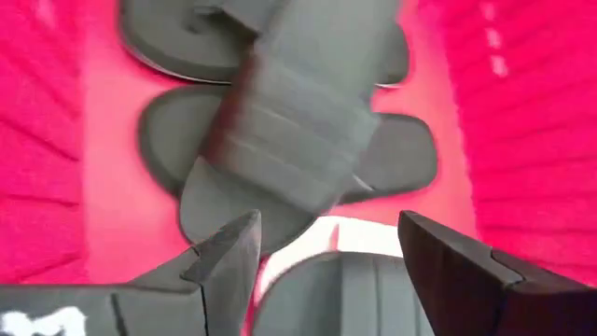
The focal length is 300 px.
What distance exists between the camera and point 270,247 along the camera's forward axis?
22.3 centimetres

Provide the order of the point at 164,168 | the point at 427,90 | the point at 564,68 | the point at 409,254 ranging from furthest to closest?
the point at 427,90
the point at 564,68
the point at 164,168
the point at 409,254

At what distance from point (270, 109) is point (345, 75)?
0.053 meters

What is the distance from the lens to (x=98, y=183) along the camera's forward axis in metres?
0.223

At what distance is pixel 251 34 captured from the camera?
0.258 meters

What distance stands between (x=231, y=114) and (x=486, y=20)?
31.5cm

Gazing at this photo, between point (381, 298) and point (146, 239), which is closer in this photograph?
point (381, 298)

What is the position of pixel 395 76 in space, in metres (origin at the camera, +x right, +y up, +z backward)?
(0.104, 0.103, -0.326)

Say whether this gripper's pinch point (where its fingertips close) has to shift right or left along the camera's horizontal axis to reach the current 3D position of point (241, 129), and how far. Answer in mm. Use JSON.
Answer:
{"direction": "left", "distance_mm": 47}

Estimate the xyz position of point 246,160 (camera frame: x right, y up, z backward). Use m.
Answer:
(-0.033, 0.007, -0.191)

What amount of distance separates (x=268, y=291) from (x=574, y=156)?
28.3cm

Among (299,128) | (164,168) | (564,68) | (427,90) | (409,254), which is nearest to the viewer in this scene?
(409,254)

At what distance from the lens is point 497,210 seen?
1.063 feet

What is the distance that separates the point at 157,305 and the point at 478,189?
0.377m

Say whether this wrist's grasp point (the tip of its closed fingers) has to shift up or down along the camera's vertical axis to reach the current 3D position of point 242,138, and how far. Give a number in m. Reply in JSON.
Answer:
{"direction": "up", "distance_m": 0.038}

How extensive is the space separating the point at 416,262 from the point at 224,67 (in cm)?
21.7

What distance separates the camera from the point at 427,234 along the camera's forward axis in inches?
3.32

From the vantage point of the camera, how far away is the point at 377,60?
0.650ft

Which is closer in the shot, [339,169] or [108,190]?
[339,169]

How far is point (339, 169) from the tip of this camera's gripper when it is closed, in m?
0.091

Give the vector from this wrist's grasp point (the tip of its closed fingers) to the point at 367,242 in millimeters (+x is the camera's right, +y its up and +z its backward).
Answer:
(44, -39, -134)

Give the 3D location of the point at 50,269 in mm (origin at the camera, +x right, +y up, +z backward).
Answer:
(-136, -54, -162)

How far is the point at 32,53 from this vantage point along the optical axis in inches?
6.32

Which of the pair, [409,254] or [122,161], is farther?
[122,161]

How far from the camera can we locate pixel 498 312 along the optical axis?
5.9cm

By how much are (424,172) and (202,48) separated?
23.8 centimetres

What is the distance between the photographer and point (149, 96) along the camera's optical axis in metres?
0.245
